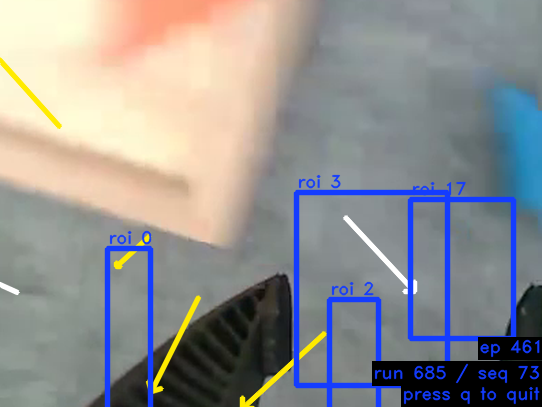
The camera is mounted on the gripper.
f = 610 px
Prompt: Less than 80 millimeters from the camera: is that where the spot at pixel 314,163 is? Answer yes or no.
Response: No

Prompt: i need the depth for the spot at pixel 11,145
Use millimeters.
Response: 159

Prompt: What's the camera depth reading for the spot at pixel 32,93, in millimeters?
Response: 156

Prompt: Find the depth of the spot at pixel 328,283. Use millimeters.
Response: 173

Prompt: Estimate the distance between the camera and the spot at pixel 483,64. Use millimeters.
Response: 151

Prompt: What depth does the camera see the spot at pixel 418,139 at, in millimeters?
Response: 158

